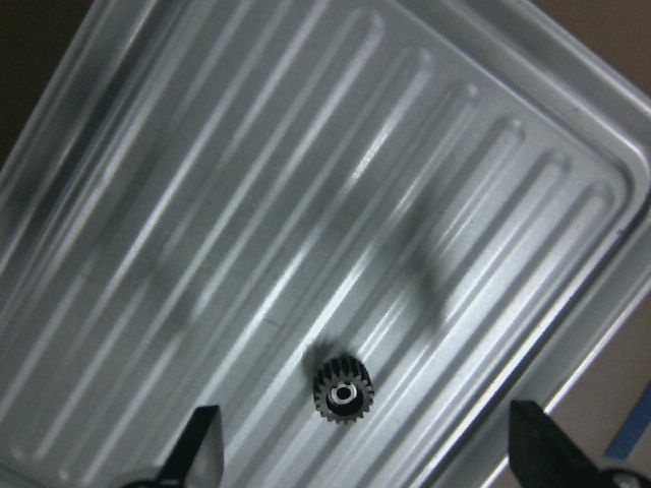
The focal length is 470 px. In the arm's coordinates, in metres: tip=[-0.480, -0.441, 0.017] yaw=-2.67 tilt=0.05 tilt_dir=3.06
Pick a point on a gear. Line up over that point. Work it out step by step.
Gear: at (344, 391)
Spot straight below the gripper: (359, 402)
Gap right in the picture ≈ -0.005 m
Gap up in the picture ≈ 0.003 m
Picture right, in the arm's axes = (cos(yaw), sin(yaw)) = (cos(-2.67), sin(-2.67)) = (-0.891, -0.454)
Picture up, in the arm's axes = (-sin(yaw), cos(yaw)) = (0.454, -0.891)
Move = gap right × picture right + gap up × picture up = -0.005 × (-0.891, -0.454) + 0.003 × (0.454, -0.891) = (0.006, 0.000) m
New position = tip + move = (-0.480, -0.441) + (0.006, 0.000) = (-0.474, -0.441) m
Distance to move = √(0.006² + 0.000²) = 0.006 m
Lined up already (within 0.02 m)? 0.006 < 0.02, so yes
